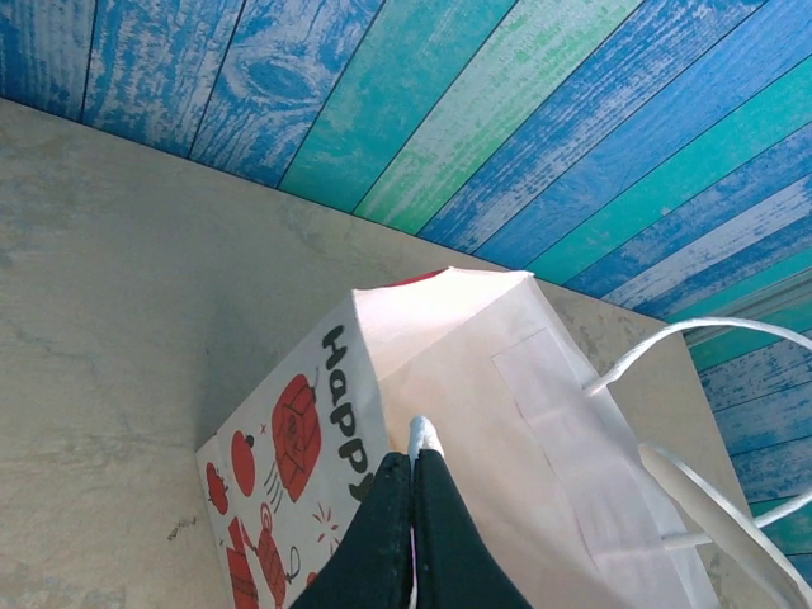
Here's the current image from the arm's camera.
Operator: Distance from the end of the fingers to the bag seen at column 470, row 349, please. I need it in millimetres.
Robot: approx 193 mm
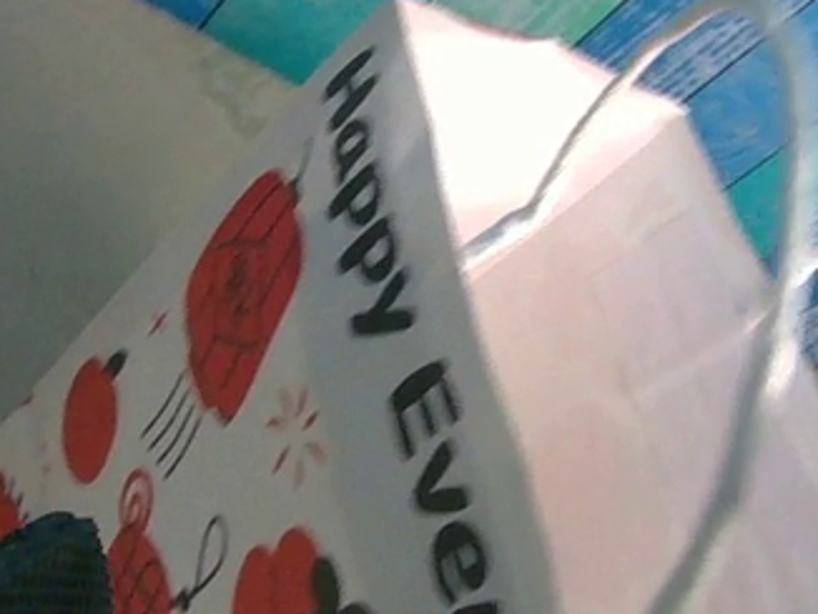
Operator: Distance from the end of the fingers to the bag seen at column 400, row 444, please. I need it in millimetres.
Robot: approx 93 mm
